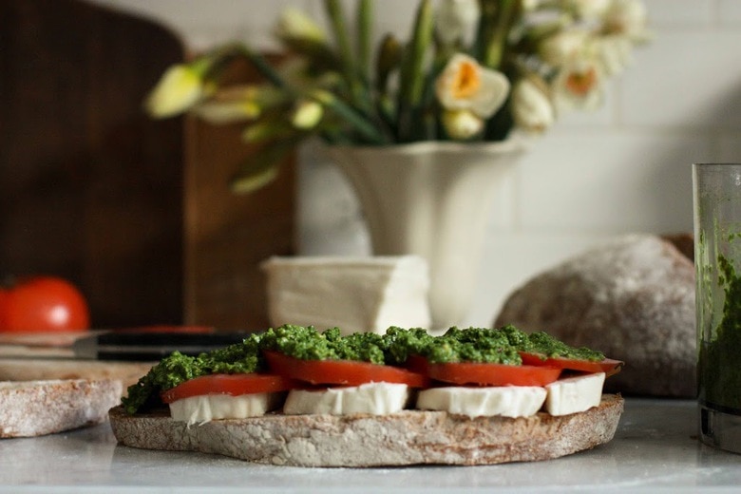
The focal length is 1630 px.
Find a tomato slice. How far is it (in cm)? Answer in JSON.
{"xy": [341, 371], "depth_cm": 68.8}
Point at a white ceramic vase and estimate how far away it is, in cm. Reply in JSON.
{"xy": [432, 209], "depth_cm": 114.7}
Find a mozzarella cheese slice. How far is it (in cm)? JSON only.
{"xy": [484, 400], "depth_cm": 68.5}
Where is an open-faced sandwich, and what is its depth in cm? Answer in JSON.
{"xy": [376, 398], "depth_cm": 68.7}
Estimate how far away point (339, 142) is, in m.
1.18
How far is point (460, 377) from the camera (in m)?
0.69
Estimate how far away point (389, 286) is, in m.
1.00
